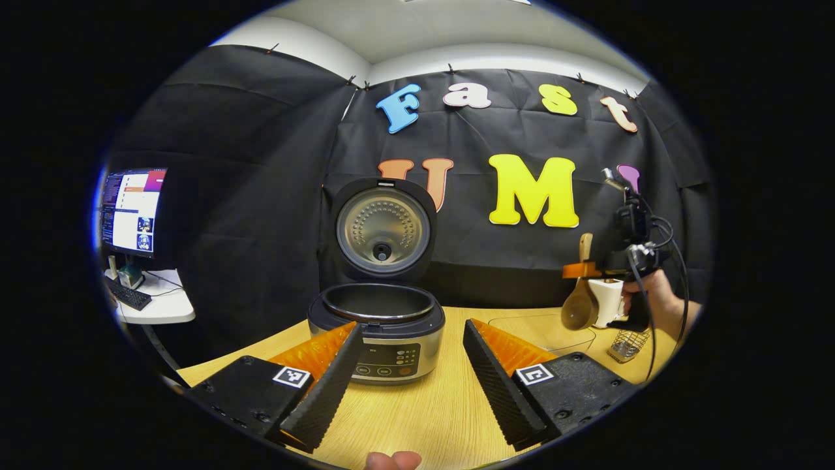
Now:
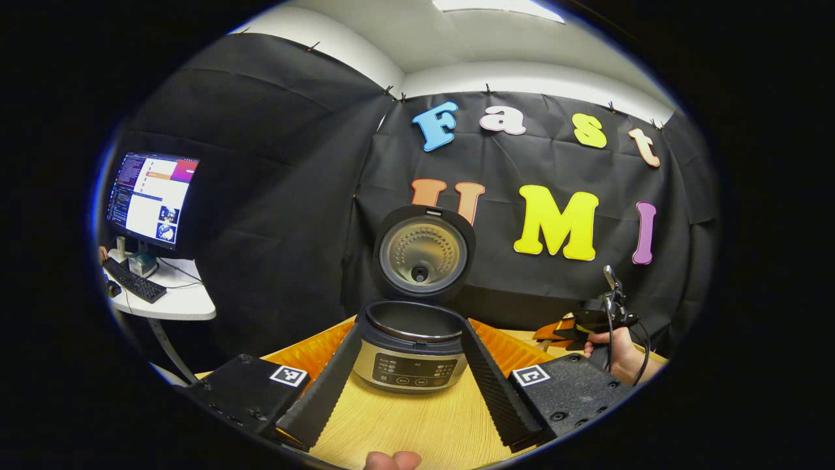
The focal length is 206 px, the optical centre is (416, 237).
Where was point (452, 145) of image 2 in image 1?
[416, 125]
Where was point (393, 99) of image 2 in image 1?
[357, 88]
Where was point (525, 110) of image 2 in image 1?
[489, 85]
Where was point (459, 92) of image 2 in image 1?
[422, 74]
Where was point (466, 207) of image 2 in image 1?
[435, 182]
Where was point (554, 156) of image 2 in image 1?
[523, 126]
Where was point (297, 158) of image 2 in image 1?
[262, 155]
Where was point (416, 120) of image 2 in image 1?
[380, 105]
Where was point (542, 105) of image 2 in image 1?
[506, 79]
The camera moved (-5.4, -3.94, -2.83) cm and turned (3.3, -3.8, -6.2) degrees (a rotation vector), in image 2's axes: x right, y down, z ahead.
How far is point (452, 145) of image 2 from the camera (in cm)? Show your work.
Same point in image 1: (416, 125)
Lens distortion: too large to triangulate
Estimated depth ≈ 88.2 cm
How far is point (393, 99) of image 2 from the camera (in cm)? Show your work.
Same point in image 1: (357, 88)
Lens distortion: too large to triangulate
Estimated depth ≈ 110.4 cm
